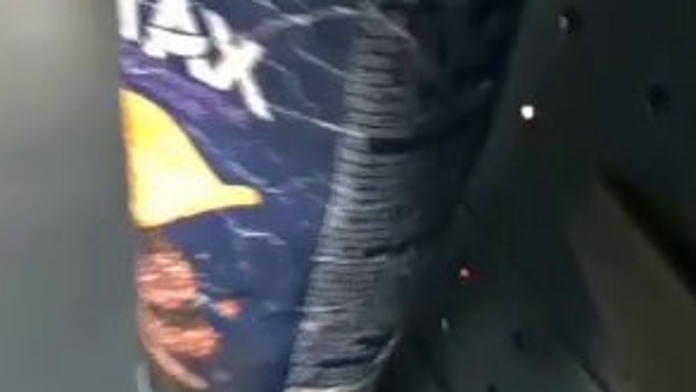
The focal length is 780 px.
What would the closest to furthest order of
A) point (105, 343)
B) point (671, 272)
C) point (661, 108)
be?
point (671, 272)
point (661, 108)
point (105, 343)

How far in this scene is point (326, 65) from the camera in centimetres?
10.7

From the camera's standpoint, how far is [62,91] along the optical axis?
316mm

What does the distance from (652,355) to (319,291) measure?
56 mm

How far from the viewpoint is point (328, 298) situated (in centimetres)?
14.4

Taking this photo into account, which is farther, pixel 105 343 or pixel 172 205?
pixel 105 343

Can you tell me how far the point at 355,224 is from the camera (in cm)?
13.0

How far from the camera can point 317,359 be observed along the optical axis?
161mm

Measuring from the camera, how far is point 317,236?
0.13m

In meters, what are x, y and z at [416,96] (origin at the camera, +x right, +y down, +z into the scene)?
(0.009, -0.014, 0.114)

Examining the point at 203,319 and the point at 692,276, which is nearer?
the point at 692,276

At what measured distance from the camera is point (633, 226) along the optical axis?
110 mm

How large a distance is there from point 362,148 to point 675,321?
46 millimetres

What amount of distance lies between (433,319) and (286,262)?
10.6cm

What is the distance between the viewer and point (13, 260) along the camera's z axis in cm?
25.5

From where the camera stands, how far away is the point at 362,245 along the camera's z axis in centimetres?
13.4

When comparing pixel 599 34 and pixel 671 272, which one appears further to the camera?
pixel 599 34

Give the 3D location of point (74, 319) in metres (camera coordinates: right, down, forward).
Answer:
(-0.088, 0.040, 0.244)

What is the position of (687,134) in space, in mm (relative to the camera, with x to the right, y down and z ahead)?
(56, -10, 143)

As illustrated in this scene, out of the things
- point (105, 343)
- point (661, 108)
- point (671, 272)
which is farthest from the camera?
point (105, 343)

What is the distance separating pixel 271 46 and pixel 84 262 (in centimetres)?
17.9

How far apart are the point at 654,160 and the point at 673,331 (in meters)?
0.06
